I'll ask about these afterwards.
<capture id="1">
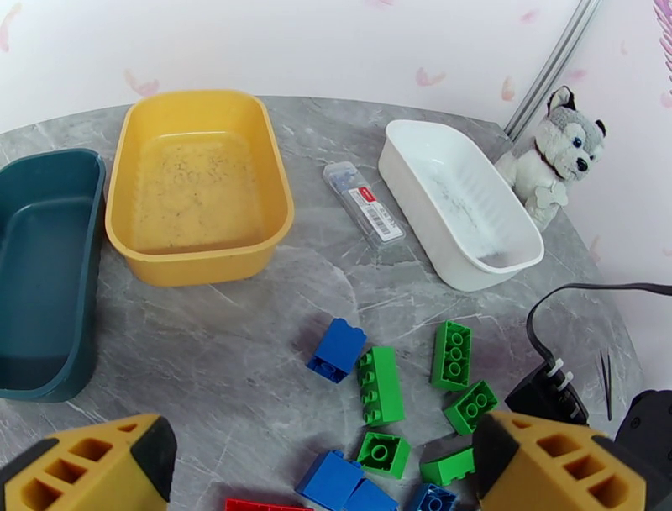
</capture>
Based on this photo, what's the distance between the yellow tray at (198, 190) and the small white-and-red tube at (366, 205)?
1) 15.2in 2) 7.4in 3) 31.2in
2
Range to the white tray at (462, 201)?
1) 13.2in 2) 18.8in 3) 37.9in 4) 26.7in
2
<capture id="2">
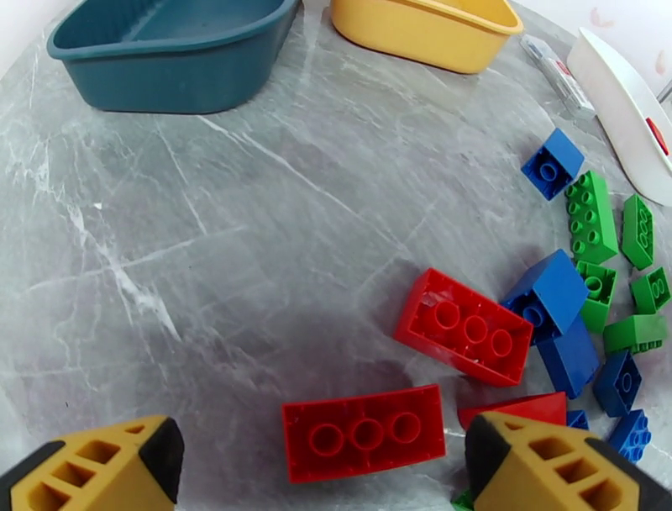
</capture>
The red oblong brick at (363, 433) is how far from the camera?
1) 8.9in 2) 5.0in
2
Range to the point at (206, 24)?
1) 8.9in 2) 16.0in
1
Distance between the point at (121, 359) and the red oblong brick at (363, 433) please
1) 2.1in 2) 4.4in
2
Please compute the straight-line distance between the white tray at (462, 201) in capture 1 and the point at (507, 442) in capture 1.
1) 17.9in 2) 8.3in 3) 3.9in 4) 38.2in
1
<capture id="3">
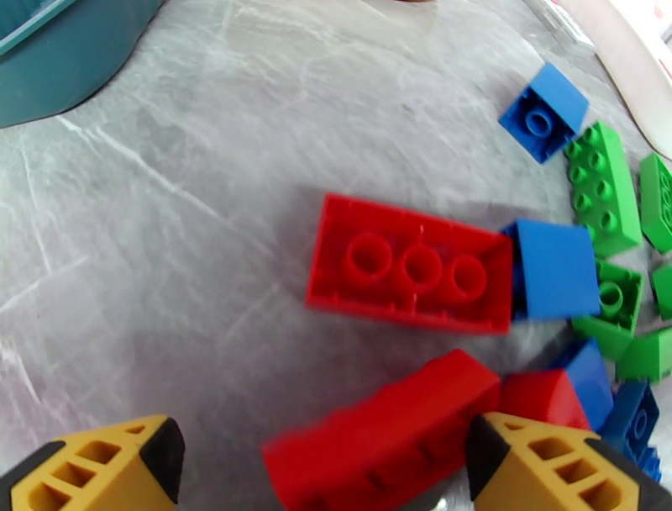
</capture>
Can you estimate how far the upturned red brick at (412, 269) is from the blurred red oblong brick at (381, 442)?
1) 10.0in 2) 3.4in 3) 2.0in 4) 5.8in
3
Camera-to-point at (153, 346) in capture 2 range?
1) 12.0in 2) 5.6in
2
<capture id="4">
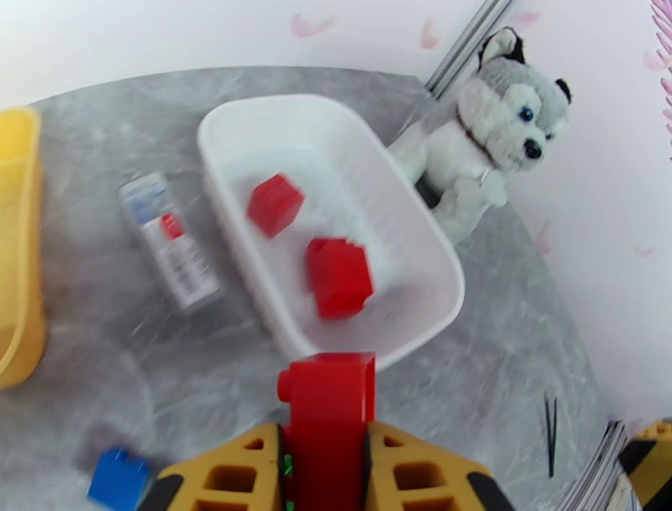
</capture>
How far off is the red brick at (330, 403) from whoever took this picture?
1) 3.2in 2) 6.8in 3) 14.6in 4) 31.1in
1
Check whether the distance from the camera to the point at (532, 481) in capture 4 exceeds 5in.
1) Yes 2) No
1
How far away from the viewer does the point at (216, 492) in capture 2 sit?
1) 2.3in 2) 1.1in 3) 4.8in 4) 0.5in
3
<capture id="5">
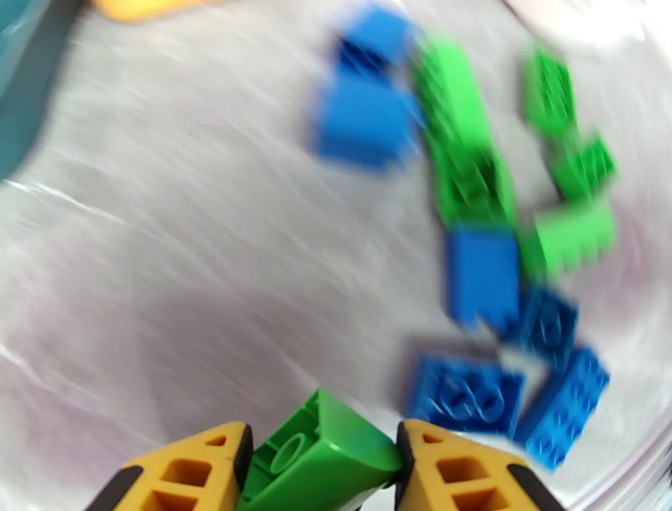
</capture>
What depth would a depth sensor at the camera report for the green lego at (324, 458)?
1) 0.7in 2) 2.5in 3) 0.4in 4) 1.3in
2
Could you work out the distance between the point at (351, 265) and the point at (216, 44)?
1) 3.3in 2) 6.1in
2
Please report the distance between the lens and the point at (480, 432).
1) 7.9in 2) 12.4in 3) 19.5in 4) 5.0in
4
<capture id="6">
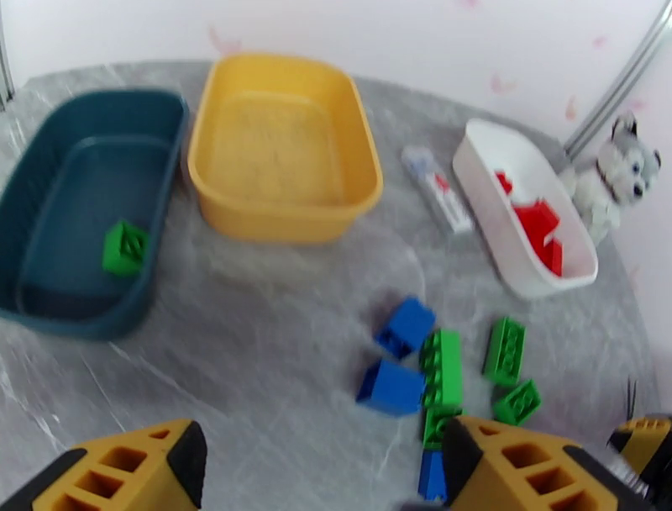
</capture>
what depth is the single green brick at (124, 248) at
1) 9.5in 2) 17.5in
1
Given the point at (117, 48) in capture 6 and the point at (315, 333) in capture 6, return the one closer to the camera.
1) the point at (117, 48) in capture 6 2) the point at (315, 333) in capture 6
2
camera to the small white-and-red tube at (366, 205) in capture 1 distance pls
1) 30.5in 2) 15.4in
2
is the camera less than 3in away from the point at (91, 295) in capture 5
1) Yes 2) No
2
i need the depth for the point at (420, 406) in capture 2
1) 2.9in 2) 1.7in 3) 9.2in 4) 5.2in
4
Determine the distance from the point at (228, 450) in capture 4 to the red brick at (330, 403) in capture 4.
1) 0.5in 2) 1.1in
2
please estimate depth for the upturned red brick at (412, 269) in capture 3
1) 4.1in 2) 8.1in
1
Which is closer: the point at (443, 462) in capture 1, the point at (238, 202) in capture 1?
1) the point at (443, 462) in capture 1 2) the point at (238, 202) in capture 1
1
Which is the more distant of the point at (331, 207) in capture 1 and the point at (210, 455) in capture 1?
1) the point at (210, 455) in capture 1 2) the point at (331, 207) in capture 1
2
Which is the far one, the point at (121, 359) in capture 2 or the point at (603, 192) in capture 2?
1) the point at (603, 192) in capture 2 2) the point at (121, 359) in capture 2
1
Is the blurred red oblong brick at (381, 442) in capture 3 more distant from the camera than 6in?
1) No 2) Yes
1
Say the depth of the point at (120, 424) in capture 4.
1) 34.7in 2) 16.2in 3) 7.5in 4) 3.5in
3
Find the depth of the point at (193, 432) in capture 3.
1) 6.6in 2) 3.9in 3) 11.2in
2
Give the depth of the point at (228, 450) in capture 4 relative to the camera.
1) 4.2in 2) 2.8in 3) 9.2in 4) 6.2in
2
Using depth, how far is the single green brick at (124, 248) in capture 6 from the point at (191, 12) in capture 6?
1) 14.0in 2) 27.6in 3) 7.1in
1
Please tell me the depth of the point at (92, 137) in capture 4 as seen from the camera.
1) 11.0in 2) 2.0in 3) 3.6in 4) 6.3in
1
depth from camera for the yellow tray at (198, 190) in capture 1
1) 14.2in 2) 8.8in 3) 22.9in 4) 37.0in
1
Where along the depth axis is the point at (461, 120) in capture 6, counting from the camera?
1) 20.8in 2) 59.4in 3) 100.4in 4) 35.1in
1
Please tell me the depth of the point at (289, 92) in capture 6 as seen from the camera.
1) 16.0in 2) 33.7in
1
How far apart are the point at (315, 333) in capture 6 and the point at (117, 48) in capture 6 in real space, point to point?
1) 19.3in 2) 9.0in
1
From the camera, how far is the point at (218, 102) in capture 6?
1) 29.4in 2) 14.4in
2
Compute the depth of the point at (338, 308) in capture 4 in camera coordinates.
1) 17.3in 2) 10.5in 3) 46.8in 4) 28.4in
2
